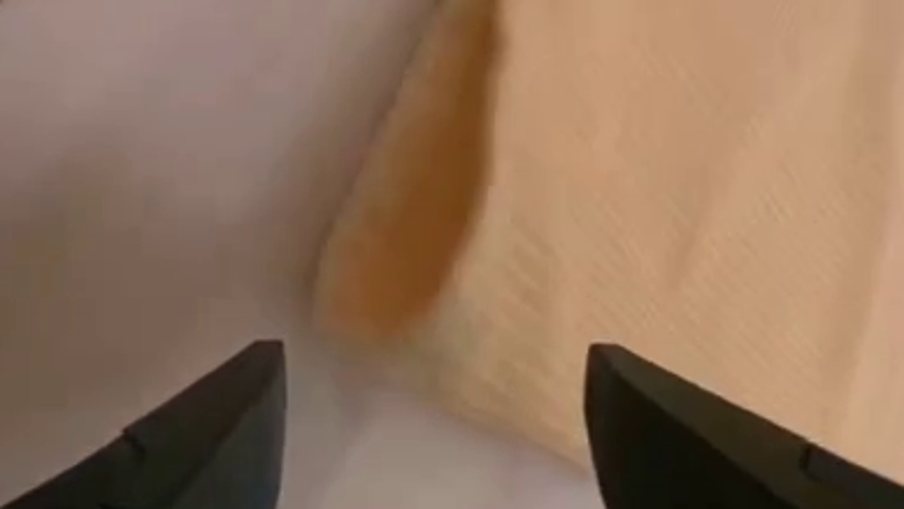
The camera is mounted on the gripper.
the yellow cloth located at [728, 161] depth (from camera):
21 centimeters
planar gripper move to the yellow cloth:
right 9 centimeters, up 0 centimeters
